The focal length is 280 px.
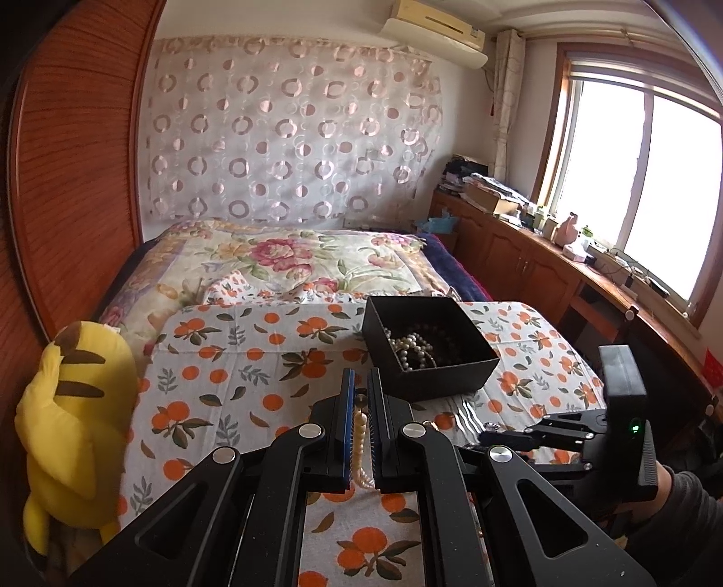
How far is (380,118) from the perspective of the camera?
1746 millimetres

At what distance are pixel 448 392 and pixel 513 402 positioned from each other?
3.96 inches

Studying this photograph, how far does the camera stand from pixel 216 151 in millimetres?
1555

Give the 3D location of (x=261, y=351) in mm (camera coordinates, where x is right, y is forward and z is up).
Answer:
(-118, 314, -52)

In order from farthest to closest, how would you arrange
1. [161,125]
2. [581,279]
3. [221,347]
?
[161,125] → [581,279] → [221,347]

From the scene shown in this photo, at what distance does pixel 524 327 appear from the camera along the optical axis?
1.509 feet

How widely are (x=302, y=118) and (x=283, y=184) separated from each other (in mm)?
523

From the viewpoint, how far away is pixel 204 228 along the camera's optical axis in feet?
3.832

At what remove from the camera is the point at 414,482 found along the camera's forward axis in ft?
0.206

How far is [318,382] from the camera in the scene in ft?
0.964

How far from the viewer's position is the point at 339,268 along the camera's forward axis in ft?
3.657

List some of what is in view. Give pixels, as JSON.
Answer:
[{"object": "yellow plush toy", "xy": [77, 425]}]

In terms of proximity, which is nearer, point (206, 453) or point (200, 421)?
point (206, 453)

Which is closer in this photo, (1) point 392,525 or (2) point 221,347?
(1) point 392,525

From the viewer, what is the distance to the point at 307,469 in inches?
2.53

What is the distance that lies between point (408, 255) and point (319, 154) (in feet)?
3.676

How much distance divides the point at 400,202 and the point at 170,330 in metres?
2.157

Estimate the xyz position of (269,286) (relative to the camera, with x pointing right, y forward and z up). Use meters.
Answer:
(-0.320, 0.934, 0.072)
